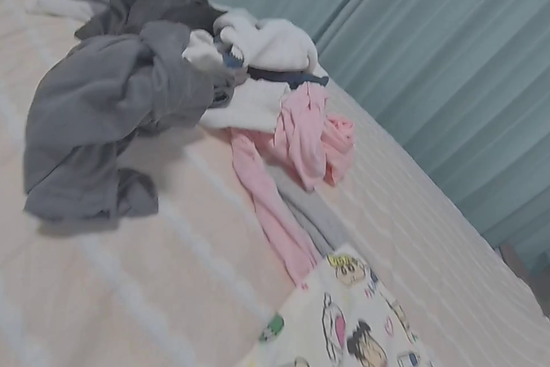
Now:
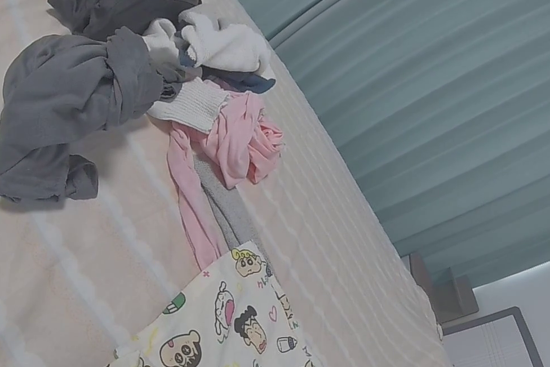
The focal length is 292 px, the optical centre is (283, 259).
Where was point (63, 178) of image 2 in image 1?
[112, 192]
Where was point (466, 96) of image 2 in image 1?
[518, 61]
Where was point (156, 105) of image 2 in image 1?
[209, 113]
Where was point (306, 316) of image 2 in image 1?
[422, 325]
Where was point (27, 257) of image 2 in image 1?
[77, 288]
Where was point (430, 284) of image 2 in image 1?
[528, 274]
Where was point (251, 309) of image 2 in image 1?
[363, 325]
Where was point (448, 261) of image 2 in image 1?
[541, 245]
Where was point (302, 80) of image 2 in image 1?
[349, 86]
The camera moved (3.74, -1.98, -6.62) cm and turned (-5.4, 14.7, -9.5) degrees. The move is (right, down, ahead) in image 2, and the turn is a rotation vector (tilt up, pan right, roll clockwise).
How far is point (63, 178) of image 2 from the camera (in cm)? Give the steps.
In image 1: (112, 192)
Lens distortion: too large to triangulate
Estimated depth ≈ 21.9 cm
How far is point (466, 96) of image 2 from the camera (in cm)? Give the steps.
In image 1: (518, 61)
Lens distortion: too large to triangulate
Estimated depth ≈ 108.1 cm
